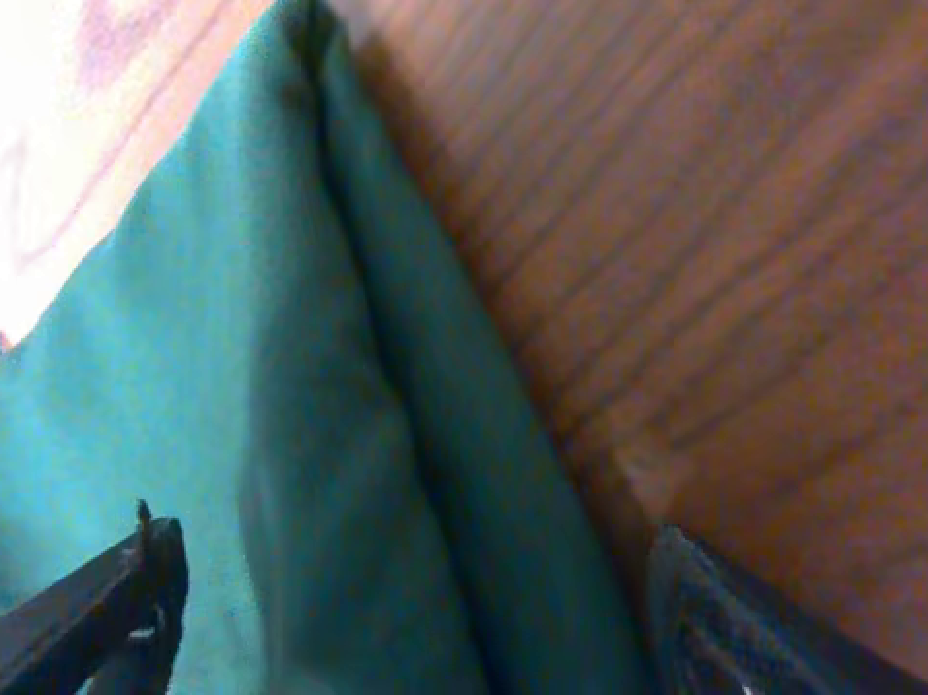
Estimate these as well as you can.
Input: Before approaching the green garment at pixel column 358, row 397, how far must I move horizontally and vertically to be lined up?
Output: 1.0 cm left, then 2.2 cm up
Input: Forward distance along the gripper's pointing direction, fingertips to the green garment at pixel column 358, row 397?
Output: Approx. 1.5 cm
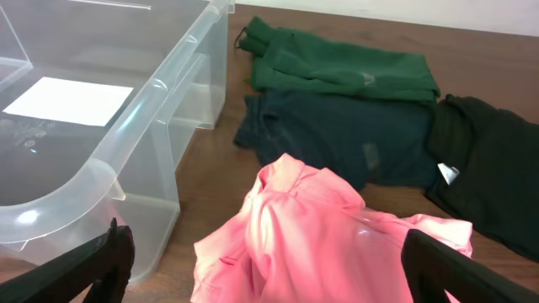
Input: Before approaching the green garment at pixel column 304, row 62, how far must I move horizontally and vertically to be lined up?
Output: 4.4 cm right, then 3.0 cm up
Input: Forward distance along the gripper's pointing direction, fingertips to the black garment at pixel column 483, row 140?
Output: Approx. 17.6 cm
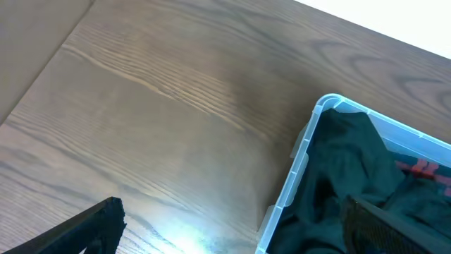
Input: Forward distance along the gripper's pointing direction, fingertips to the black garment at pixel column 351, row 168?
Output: Approx. 21.2 cm
